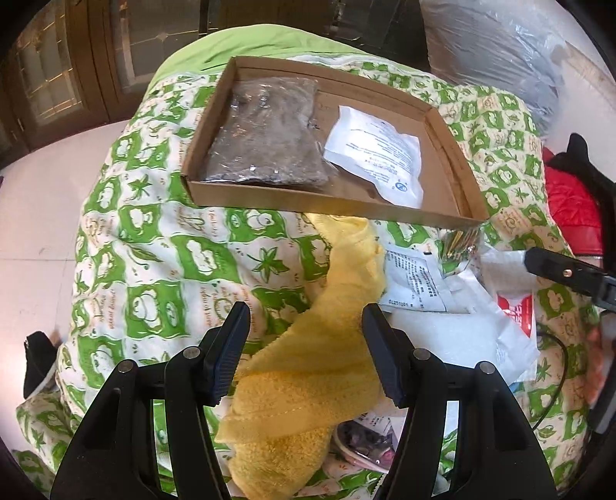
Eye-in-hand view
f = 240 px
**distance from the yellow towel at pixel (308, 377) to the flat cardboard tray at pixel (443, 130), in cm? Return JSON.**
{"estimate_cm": 34.5}

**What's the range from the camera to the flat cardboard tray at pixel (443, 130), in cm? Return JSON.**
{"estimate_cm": 26.4}

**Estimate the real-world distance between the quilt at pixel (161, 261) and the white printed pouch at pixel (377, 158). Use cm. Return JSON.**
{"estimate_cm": 20.9}

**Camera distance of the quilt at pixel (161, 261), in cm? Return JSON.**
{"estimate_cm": 13.7}

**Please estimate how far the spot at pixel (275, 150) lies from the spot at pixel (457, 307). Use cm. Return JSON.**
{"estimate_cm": 18.4}

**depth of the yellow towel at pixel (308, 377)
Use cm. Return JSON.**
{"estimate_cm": 11.2}

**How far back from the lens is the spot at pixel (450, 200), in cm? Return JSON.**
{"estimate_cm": 25.1}

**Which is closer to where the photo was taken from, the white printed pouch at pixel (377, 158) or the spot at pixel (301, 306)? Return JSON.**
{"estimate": "spot at pixel (301, 306)"}

